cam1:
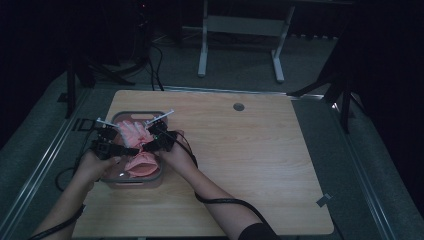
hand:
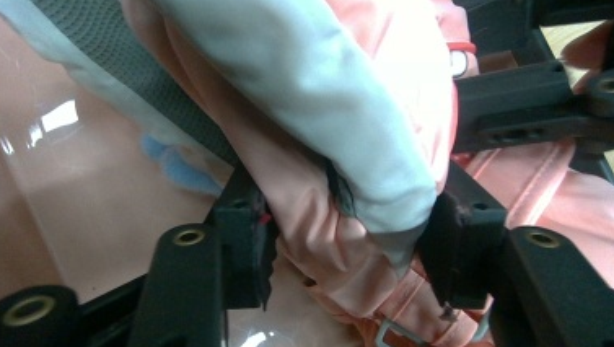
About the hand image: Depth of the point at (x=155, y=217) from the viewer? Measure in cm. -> Around 14.7cm
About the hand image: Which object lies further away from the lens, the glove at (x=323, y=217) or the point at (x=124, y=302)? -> The glove at (x=323, y=217)
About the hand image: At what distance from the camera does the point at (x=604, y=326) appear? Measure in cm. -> Around 5.0cm
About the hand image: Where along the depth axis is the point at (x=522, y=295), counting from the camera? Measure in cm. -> Around 6.0cm
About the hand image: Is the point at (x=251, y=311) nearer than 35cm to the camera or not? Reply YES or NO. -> YES
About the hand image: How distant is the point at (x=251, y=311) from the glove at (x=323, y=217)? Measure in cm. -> Around 8.4cm
